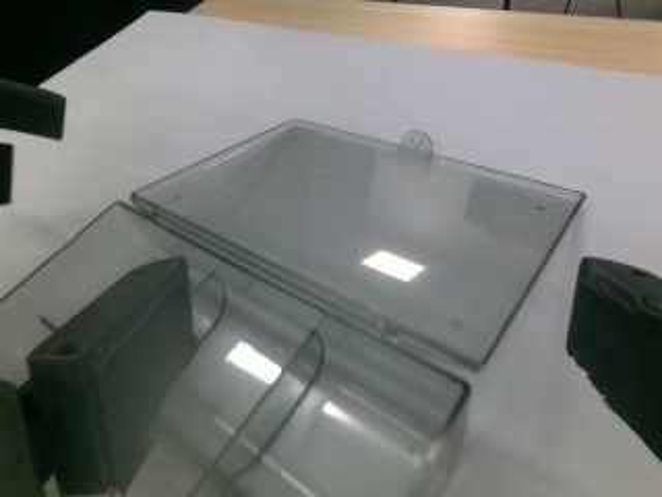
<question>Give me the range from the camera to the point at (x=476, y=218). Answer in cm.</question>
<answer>About 21.7 cm.</answer>
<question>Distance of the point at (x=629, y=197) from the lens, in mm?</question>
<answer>About 204 mm.</answer>
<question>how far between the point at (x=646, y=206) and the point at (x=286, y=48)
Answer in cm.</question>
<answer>About 29.0 cm.</answer>
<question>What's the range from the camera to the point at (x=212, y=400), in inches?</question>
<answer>About 7.4 in.</answer>
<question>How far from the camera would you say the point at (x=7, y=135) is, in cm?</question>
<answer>About 39.2 cm.</answer>
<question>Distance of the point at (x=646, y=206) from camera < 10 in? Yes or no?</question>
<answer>Yes.</answer>
